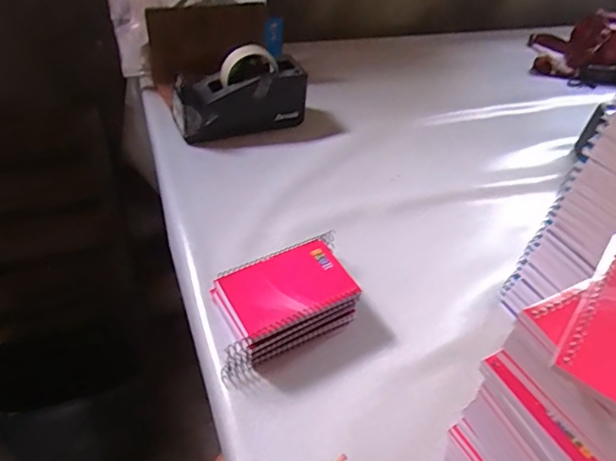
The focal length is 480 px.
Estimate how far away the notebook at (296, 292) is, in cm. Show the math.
Endpoints: (226, 315), (340, 263)
Physical span: about 13.3 cm
Apparent span = sqrt((340 - 226)^2 + (315 - 263)^2) = 125 px
Distance from the camera = focal length * physical span / apparent span = 480 * 13.3 / 125 = 51.1 cm
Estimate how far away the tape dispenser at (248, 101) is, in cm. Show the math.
Endpoints: (172, 103), (307, 78)
Physical span: about 21.0 cm
Apparent span = sqrt((307 - 172)^2 + (103 - 78)^2) = 137 px
Distance from the camera = focal length * physical span / apparent span = 480 * 21.0 / 137 = 73.6 cm
